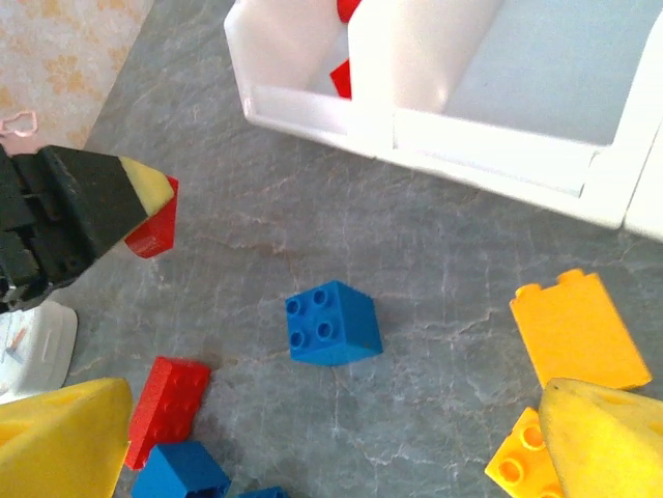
If the gripper must move away from the yellow lego at (574, 332), should it shift right or left in this view?

Left.

If the blue brick at (333, 322) is towed to the left on screen, is it being pulled toward the red lego at (169, 404)?

Yes.

Would a person facing the camera see the yellow lego at (574, 332) to the right of the blue lego at (180, 471)?

No.

Looking from the camera, should the label 'the blue lego at (180, 471) is on the right of the blue brick at (333, 322)' be rejected?

Yes.

Does `assert z(the red lego at (169, 404)) >= z(the yellow lego at (574, 332))` pass, with z the distance along the camera's optical axis?

Yes.

With only the camera's flash lighting them and equally reflective surfaces, which should I tell someone will look dimmer, the yellow lego at (574, 332) or the blue lego at (180, 471)?

The blue lego.

